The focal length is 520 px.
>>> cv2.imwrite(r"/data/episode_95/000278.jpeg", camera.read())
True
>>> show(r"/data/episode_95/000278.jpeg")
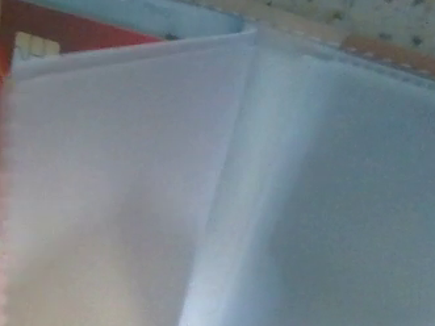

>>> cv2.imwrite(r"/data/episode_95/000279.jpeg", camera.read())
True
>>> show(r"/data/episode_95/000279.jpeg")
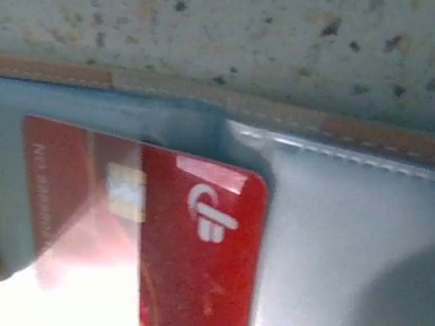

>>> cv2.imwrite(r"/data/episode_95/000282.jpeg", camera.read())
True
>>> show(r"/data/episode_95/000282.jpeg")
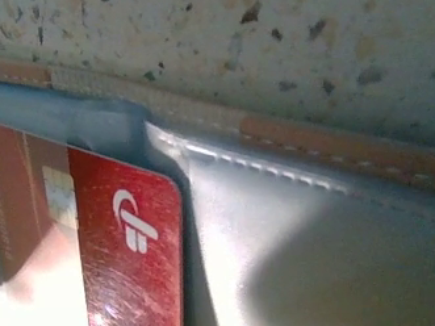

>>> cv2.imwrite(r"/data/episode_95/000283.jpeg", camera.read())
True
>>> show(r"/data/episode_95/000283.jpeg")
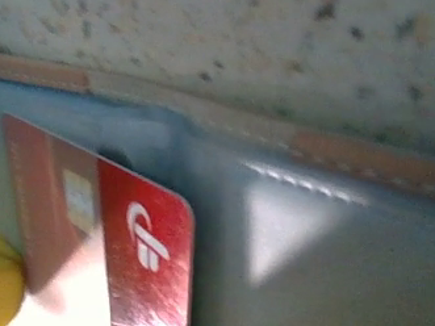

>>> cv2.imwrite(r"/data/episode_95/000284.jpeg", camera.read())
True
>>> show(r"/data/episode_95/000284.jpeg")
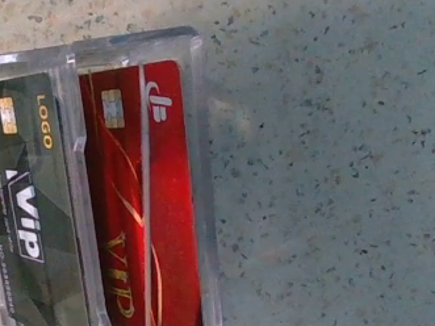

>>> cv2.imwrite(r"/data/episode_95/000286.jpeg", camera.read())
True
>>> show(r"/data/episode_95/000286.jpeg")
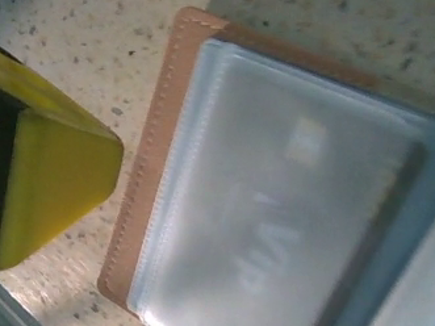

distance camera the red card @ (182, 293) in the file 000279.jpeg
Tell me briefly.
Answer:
Roughly 9.8 cm from the viewpoint.
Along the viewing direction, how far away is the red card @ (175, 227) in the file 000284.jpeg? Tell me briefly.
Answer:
It's roughly 13.9 cm from the lens.
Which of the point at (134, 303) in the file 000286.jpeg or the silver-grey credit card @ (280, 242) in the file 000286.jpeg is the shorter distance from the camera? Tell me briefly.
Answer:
The nearer one is the silver-grey credit card @ (280, 242) in the file 000286.jpeg.
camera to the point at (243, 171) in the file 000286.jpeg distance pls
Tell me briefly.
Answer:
About 14.3 cm.
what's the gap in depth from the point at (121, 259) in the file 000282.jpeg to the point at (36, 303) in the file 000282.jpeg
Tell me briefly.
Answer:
Close to 2.7 cm.
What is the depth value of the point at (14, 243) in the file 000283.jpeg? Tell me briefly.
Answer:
About 11.7 cm.
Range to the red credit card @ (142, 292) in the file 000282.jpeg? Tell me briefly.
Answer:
About 8.6 cm from the camera.
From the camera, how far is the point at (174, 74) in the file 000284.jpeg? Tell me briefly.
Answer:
It's 13.1 cm away.
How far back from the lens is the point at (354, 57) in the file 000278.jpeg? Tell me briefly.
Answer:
Approximately 9.9 cm.
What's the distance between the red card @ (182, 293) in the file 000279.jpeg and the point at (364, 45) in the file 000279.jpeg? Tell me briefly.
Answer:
Straight line: 5.3 cm.
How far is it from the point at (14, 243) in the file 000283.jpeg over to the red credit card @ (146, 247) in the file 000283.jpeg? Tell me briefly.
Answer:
That's roughly 5.3 cm.
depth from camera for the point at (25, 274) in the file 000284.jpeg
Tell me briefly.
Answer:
That's 16.7 cm.
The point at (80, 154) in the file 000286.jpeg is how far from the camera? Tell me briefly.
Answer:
The point at (80, 154) in the file 000286.jpeg sits about 10.8 cm away.
